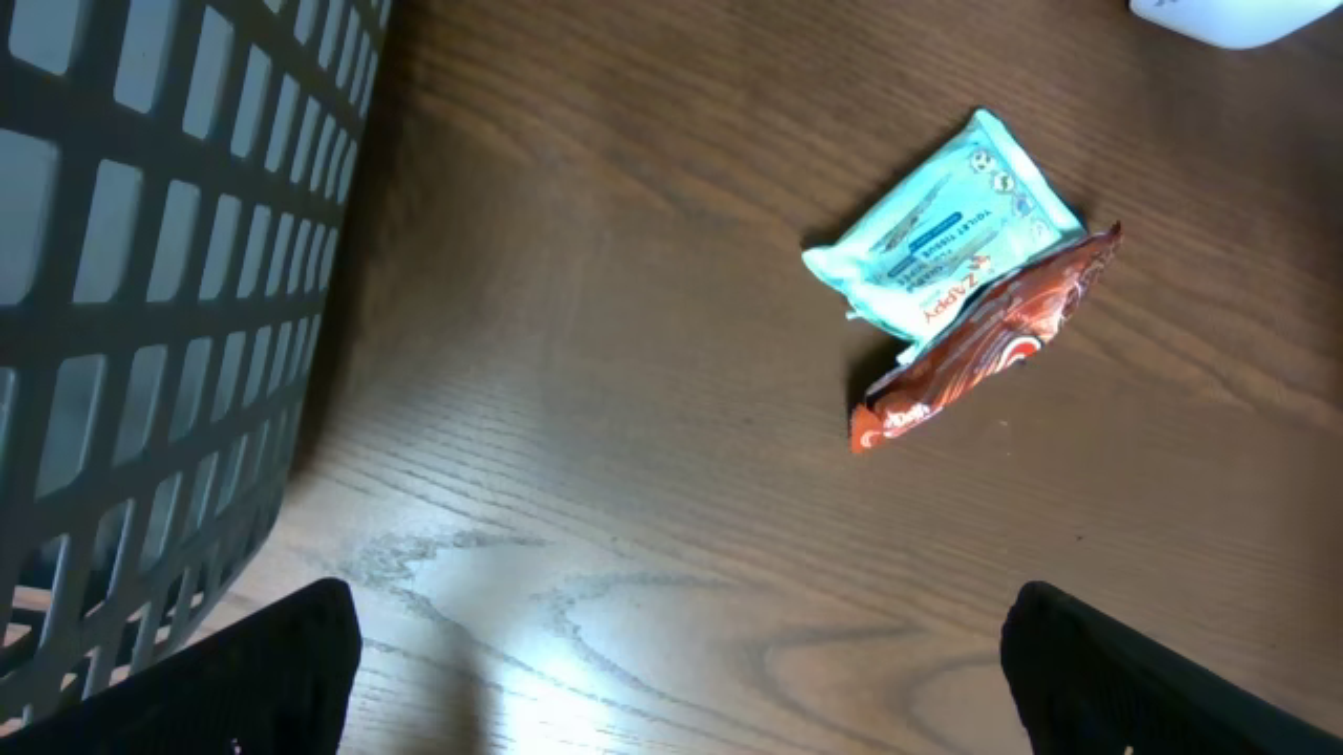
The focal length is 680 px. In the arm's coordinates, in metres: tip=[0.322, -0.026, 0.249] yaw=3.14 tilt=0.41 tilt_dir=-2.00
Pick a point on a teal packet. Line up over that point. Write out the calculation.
Teal packet: pixel (972, 219)
Where the gripper would land: (584, 401)
Error right in the image ≈ 0.190 m
Error up in the image ≈ 0.094 m
Image right, in the arm's axes = (cos(yaw), sin(yaw)) = (cos(3.14), sin(3.14)) = (-1.000, 0.002)
Image up, in the arm's axes = (-sin(yaw), cos(yaw)) = (-0.002, -1.000)
Move = error right * image right + error up * image up = 0.190 * (-1.000, 0.002) + 0.094 * (-0.002, -1.000) = (-0.190, -0.094) m
Goal = tip + move = (0.322, -0.026) + (-0.190, -0.094) = (0.132, -0.120) m
Distance to move = sqrt((-0.190)^2 + (-0.094)^2) = 0.212 m
Already lined up (within 0.02 m)? 0.212 >= 0.02, so no
